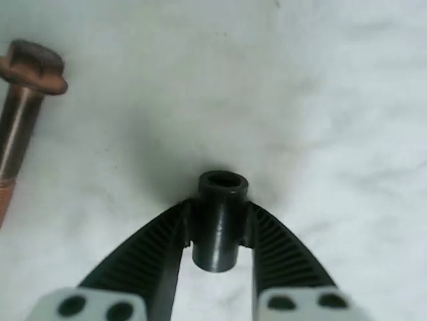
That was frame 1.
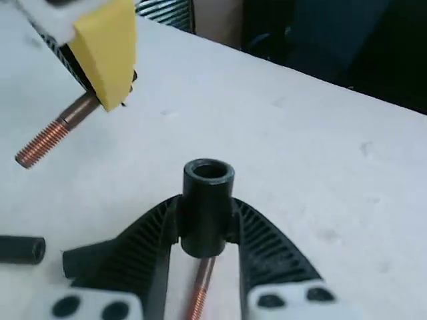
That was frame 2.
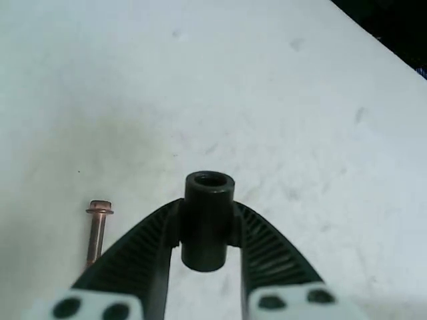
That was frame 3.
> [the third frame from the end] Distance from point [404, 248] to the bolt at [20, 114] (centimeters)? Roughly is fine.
17 cm.
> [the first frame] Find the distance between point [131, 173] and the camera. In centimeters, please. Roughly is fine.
13 cm.
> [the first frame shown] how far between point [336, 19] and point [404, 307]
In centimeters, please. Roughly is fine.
15 cm.
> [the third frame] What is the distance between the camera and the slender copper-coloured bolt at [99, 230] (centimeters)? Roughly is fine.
23 cm.
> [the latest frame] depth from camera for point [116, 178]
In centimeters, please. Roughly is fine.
26 cm.
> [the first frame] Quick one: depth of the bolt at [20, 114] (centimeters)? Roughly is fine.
11 cm.
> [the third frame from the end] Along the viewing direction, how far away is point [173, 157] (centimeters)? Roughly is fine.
12 cm.
